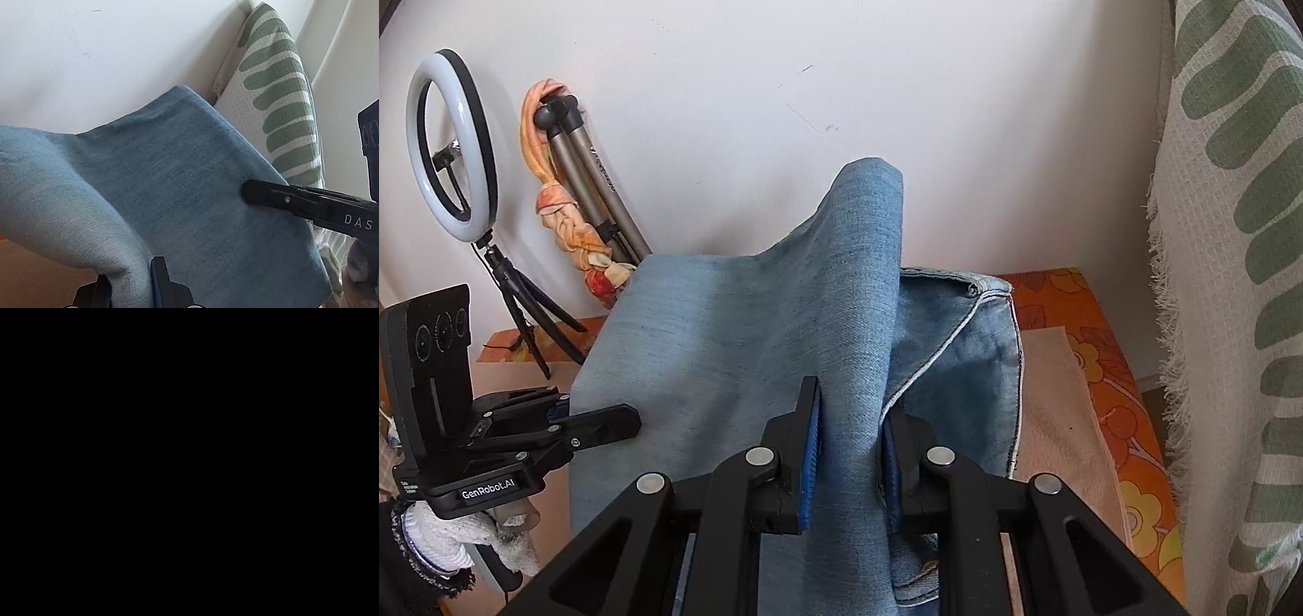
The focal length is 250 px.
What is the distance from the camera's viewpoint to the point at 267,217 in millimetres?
191

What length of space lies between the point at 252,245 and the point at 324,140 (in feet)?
3.729

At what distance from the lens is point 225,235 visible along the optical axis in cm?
17.8

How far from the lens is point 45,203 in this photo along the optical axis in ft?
0.292

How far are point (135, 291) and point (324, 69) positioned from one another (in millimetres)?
1232

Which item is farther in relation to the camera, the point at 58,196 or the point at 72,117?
the point at 72,117

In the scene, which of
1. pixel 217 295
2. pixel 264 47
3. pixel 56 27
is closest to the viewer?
pixel 217 295

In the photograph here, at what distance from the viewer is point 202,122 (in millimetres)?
217

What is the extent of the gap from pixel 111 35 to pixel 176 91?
0.418 ft

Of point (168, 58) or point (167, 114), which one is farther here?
point (168, 58)

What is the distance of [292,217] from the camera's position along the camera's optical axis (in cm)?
19.0

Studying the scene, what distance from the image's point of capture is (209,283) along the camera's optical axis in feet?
0.525

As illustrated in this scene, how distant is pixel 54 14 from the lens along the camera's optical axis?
19.9 cm

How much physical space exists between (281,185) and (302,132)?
0.312m

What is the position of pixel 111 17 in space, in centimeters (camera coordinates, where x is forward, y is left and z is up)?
(26.0, 8.1, 16.8)

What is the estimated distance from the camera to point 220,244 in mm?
174

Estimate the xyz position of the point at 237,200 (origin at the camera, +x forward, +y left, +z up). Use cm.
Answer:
(19.1, -3.8, -3.5)

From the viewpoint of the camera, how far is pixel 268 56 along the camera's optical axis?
454mm

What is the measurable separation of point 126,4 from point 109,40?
0.052 meters

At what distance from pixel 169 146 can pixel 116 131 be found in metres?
0.046

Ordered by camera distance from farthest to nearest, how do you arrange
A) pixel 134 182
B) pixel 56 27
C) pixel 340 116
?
pixel 340 116 > pixel 56 27 > pixel 134 182

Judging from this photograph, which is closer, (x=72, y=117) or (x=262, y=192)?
(x=262, y=192)

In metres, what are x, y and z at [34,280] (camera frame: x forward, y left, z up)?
(0.177, 0.142, -0.116)
